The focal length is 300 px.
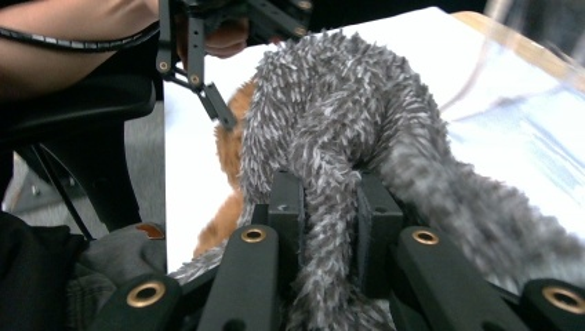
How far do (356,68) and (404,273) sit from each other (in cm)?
8.5

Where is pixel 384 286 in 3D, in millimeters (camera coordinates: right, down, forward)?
(25, 33, 81)

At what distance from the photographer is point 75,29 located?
1.014 ft

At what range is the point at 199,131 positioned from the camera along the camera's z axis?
373 mm

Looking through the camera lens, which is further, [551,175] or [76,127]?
[76,127]

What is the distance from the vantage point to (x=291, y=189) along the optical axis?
90 mm

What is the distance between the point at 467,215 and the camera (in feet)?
0.288

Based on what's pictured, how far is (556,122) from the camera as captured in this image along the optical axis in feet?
1.102

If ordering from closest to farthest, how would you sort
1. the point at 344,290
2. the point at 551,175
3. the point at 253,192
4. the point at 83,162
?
the point at 344,290, the point at 253,192, the point at 551,175, the point at 83,162

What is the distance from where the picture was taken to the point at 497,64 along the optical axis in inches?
16.71

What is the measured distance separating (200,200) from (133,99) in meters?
0.181

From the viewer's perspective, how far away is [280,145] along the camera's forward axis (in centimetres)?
11.7

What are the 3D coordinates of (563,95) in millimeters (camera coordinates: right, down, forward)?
(333, -86, 365)

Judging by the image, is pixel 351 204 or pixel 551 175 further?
pixel 551 175

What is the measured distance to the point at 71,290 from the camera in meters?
0.298

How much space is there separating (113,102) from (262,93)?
329 millimetres

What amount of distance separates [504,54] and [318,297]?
51.6 centimetres

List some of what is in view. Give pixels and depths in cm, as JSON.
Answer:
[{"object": "fuzzy garment", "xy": [331, 130], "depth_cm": 10.0}]
